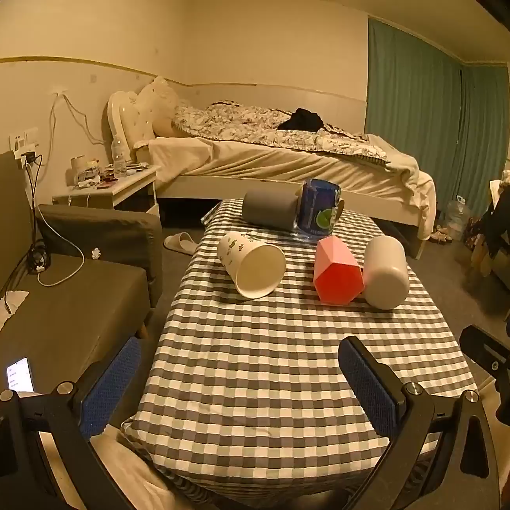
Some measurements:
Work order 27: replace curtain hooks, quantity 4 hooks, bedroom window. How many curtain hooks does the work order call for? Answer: The work order calls for 4 hooks.
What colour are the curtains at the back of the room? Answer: The curtains are green.
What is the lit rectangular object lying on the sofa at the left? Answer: A phone
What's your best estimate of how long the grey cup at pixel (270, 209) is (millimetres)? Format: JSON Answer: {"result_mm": 103}
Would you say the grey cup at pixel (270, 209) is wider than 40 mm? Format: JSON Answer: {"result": true}
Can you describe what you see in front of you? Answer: Several cups sit on a table with a checked cloth, with a sofa to the left and a bed and curtains behind, and dark gripper parts in the foreground.
